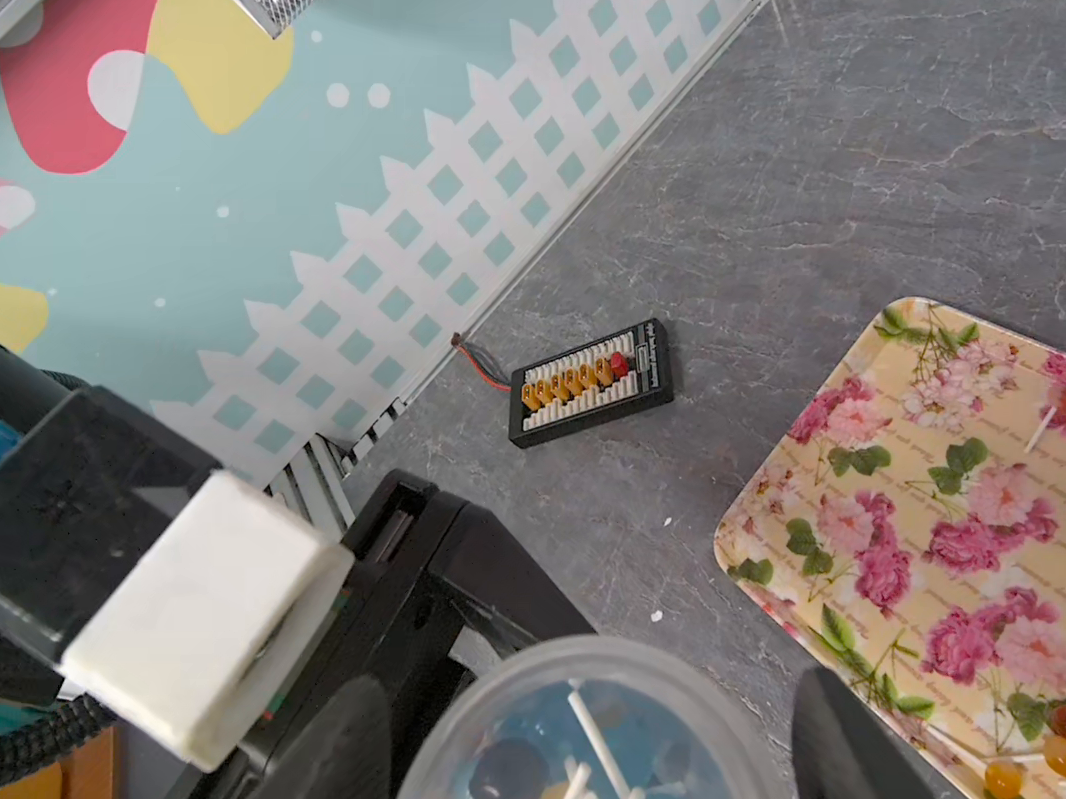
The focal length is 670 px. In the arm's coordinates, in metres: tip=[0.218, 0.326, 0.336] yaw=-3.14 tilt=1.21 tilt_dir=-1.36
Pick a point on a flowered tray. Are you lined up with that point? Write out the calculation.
Flowered tray: pixel (920, 544)
Spot straight below the gripper: (585, 731)
Error right in the picture ~ 0.045 m
Error up in the picture ~ 0.144 m
Picture right, in the arm's axes = (cos(yaw), sin(yaw)) = (cos(-3.14), sin(-3.14)) = (-1.000, -0.002)
Picture up, in the arm's axes = (-sin(yaw), cos(yaw)) = (0.002, -1.000)
Move = error right * picture right + error up * picture up = 0.045 * (-1.000, -0.002) + 0.144 * (0.002, -1.000) = (-0.045, -0.144) m
Goal = tip + move = (0.218, 0.326) + (-0.045, -0.144) = (0.173, 0.182) m
Distance to move = sqrt((-0.045)**2 + (-0.144)**2) = 0.151 m
Lined up (within 0.02 m)? 0.151 >= 0.02, so no
